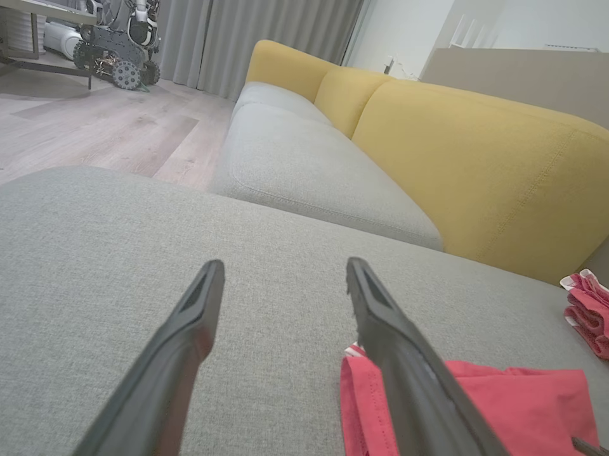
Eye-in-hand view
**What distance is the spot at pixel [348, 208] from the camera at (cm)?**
69.4 cm

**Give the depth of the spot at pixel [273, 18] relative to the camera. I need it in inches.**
122.8 in

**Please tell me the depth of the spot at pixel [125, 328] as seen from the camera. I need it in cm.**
21.0 cm

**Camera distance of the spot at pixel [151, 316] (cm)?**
22.5 cm

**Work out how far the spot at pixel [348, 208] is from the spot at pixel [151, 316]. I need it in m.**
0.526 m

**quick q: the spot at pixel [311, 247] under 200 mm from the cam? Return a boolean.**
false

